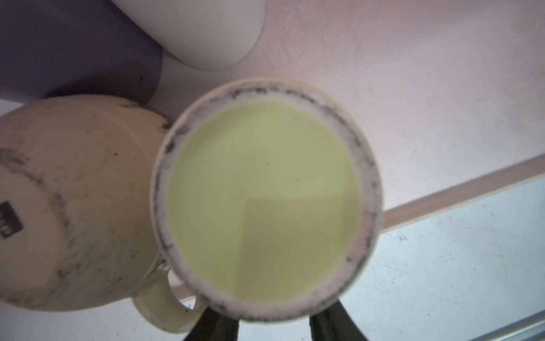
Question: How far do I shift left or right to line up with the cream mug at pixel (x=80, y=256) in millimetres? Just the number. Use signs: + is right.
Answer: -69

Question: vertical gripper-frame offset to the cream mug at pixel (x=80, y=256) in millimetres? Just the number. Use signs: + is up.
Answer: 31

